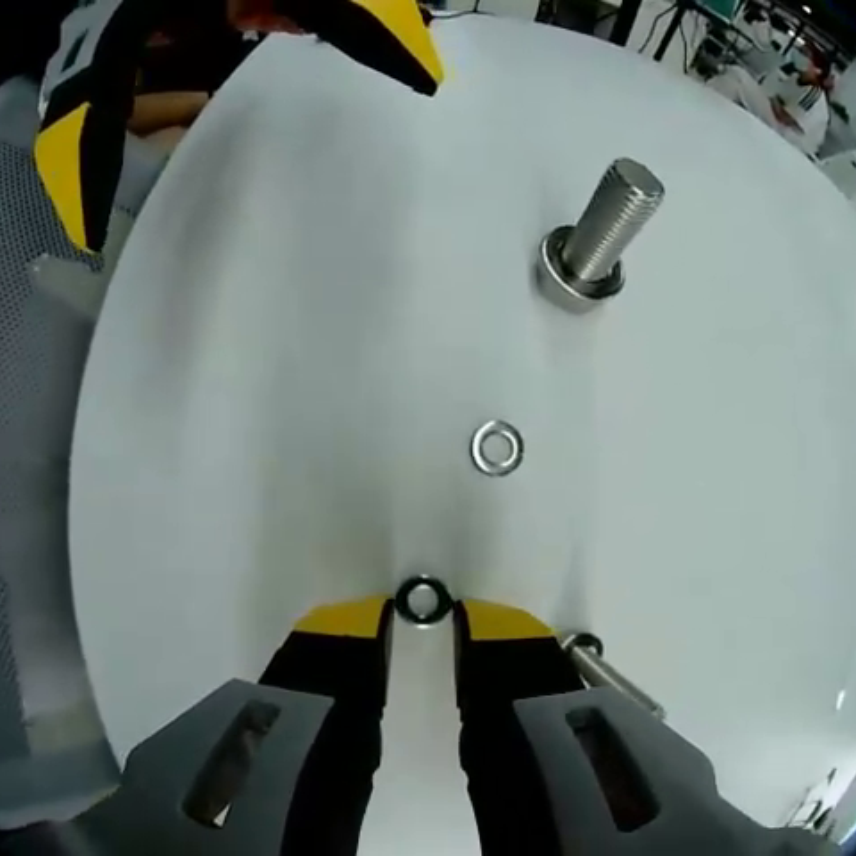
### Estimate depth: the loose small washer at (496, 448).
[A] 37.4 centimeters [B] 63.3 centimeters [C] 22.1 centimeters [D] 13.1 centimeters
D

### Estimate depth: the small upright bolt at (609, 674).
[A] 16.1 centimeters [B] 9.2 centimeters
B

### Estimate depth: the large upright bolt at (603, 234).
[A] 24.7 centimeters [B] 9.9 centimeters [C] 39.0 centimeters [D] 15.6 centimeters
B

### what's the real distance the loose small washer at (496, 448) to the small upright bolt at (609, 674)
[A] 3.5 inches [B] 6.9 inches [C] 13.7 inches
A

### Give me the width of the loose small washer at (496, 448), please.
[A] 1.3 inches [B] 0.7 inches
B

